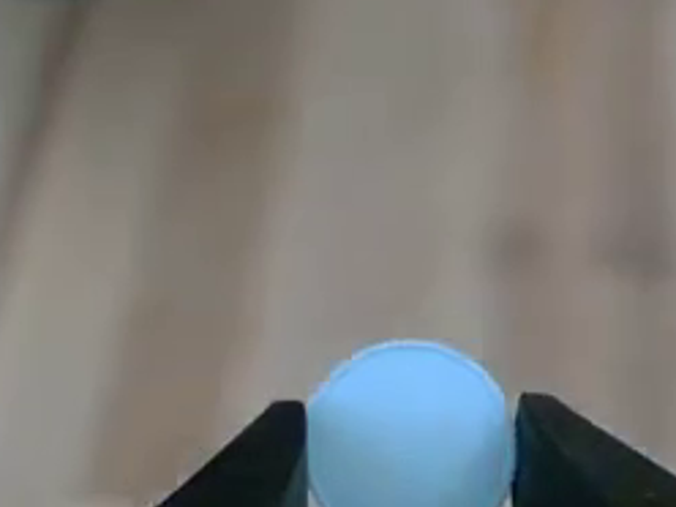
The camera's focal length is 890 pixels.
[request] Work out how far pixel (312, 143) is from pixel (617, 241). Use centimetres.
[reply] They're about 12.5 centimetres apart.
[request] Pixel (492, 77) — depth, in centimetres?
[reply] Roughly 37.2 centimetres from the viewpoint.
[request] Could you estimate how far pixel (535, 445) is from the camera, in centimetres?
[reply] Somewhere near 9.4 centimetres.
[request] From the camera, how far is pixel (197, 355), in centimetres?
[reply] 30.9 centimetres, roughly.
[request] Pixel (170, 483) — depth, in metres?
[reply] Somewhere near 0.289 metres.
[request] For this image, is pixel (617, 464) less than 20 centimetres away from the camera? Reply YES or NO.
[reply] YES
